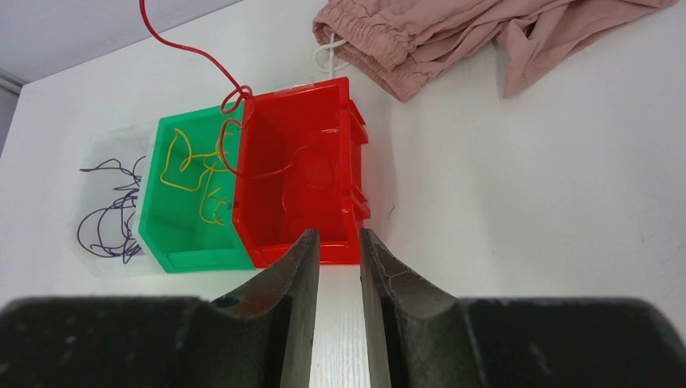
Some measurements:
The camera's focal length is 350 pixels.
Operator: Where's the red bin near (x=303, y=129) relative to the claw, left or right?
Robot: left
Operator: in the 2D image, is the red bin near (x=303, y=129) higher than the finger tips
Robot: yes
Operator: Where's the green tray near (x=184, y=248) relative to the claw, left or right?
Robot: left
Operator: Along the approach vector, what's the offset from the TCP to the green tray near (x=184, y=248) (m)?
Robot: 0.135
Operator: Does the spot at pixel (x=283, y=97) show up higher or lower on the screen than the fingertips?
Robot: higher
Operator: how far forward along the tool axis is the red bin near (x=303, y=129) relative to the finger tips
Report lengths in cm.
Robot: 24.5
